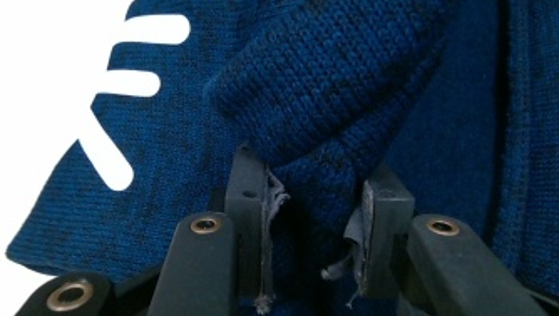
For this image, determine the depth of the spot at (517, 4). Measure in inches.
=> It's 5.2 inches away.
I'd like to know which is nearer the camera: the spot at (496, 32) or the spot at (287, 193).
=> The closer one is the spot at (287, 193).
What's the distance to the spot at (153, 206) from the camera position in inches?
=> It's about 4.5 inches away.
